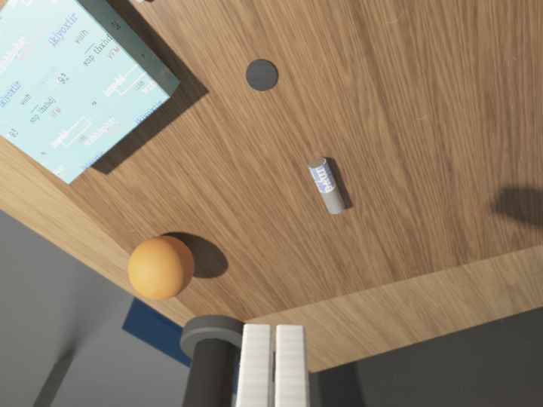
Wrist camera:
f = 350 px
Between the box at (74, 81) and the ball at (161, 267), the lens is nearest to the box.
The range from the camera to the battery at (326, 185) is 0.27 metres.
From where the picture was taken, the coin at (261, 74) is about 0.23 metres away.
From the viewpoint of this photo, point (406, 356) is 0.56 metres away.
